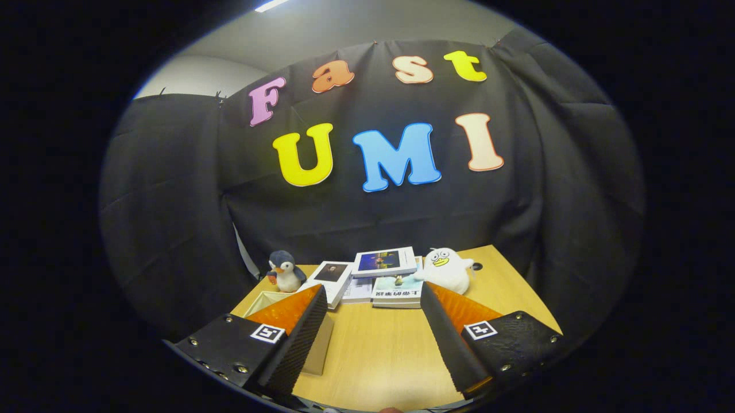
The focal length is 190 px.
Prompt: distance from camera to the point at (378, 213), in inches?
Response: Its depth is about 36.4 in.

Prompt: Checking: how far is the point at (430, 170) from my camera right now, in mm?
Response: Estimated at 814 mm.

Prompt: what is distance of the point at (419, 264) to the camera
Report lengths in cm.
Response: It's 69.3 cm away.

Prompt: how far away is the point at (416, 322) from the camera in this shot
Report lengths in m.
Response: It's 0.478 m away.

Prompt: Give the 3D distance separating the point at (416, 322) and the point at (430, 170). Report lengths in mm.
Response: They're about 710 mm apart.

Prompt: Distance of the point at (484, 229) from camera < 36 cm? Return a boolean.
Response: False

